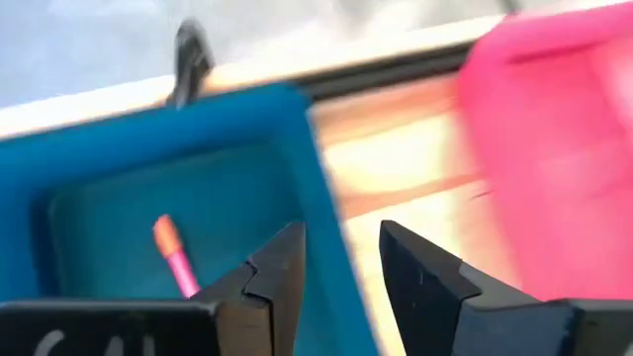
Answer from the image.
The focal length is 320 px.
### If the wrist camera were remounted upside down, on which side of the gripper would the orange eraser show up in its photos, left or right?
Right

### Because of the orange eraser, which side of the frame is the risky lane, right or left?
Left

